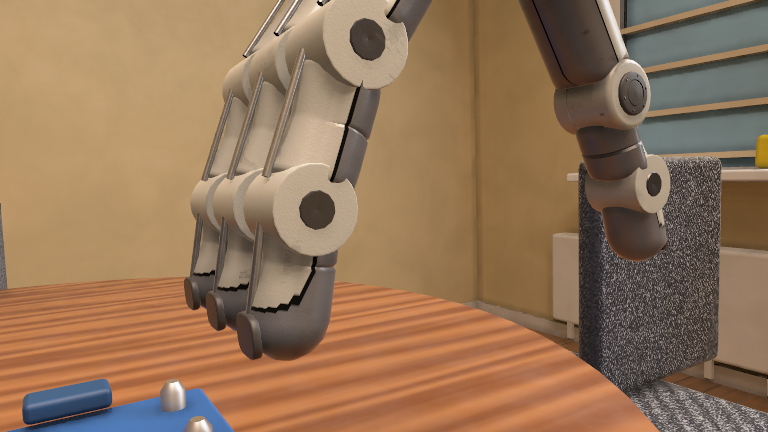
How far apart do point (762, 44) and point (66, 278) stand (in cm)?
301.7

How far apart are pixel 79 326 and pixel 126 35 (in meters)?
2.138

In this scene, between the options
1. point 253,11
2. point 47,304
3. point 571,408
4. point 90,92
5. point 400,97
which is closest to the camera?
point 571,408

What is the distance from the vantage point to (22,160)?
2.321m

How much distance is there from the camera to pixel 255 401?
19.48 inches

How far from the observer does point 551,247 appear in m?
3.166

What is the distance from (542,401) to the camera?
1.564 feet

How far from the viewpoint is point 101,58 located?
2461 millimetres

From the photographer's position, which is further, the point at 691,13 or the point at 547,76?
the point at 547,76

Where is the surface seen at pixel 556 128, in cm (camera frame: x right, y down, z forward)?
(97.7, -49.5, 308.0)

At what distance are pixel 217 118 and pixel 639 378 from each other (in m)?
2.299

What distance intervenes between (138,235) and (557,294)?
7.157 feet

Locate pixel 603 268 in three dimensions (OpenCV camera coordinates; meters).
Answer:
(0.399, 0.095, 0.989)

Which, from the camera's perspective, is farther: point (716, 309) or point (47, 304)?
point (716, 309)

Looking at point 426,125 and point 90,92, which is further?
point 426,125

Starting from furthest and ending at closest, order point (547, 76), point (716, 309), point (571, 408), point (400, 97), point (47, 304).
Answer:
point (400, 97)
point (547, 76)
point (716, 309)
point (47, 304)
point (571, 408)

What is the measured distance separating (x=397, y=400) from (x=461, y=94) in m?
3.275

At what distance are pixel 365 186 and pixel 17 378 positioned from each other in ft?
8.825

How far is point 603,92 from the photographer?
0.217 m

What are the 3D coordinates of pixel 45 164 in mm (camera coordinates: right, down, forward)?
(-1472, -224, 2366)

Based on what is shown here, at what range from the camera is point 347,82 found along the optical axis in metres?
0.125

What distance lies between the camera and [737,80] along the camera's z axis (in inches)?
84.01

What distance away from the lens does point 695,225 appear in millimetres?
1145
